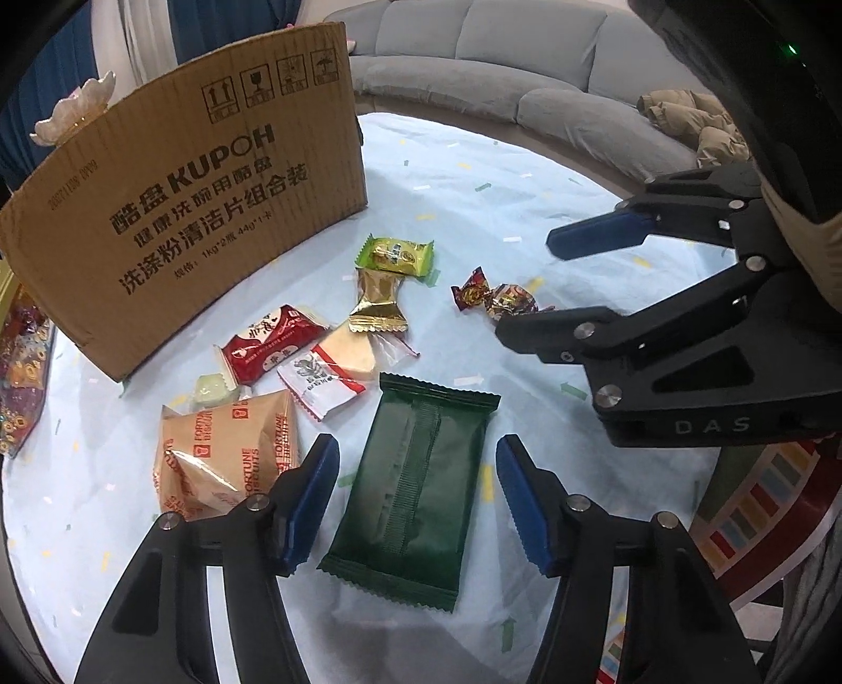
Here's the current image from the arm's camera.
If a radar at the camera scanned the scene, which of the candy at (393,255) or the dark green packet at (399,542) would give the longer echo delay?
The candy.

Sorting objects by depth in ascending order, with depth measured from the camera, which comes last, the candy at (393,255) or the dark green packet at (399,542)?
The candy.

